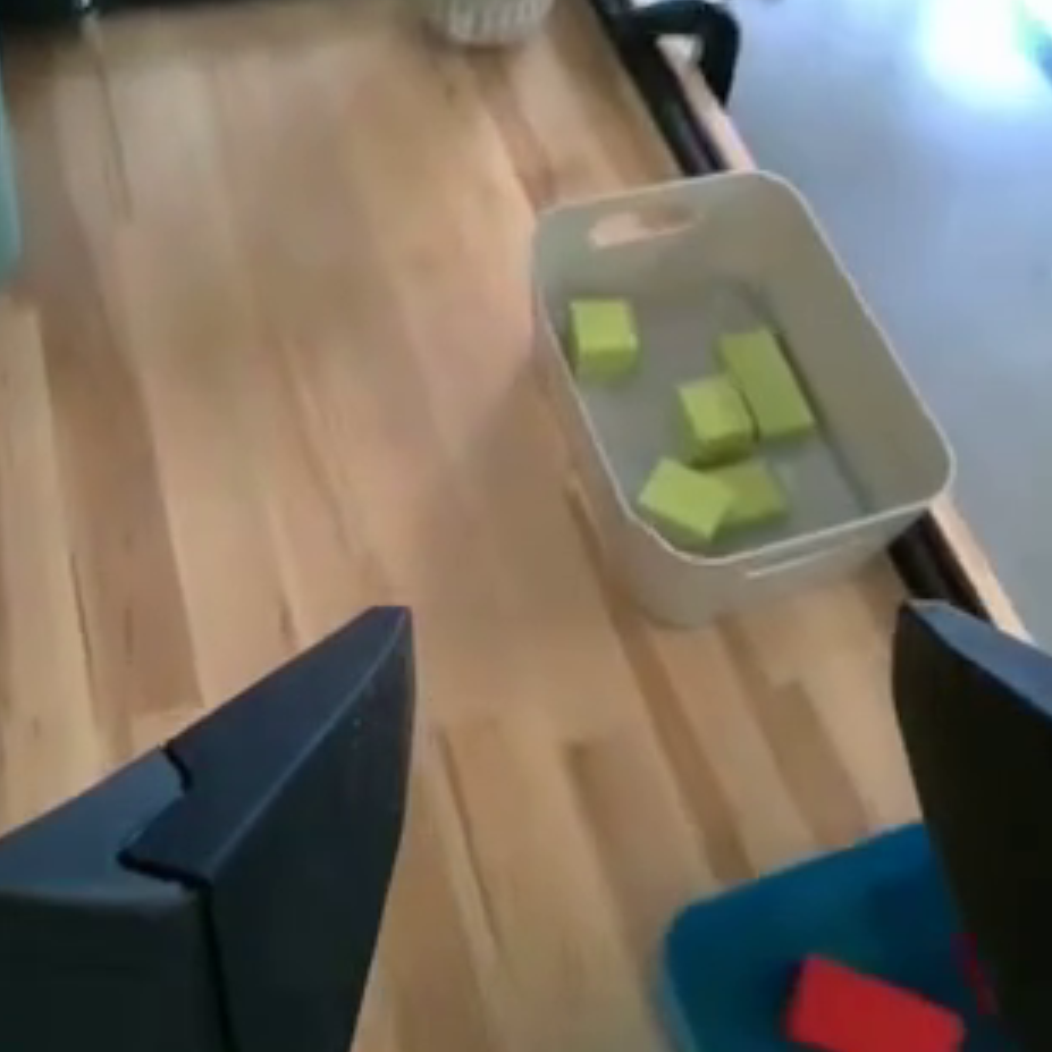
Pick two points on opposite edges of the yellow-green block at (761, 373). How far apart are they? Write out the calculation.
Real span ≈ 6.1 cm
Endpoints: (742, 334), (794, 438)
Span in the image = √((794 − 742)² + (438 − 334)²) = 116 px
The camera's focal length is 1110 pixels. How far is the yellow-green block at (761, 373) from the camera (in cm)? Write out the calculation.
Distance = focal length × real span ÷ span in the image = 1110 × 6.1 ÷ 116 = 58.4 cm
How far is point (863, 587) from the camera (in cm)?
52.5
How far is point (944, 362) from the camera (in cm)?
170.4
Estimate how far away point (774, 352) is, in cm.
56.8
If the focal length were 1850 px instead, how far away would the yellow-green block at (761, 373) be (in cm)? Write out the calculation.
Distance = focal length × real span ÷ span in the image = 1850 × 6.1 ÷ 116 = 97.3 cm
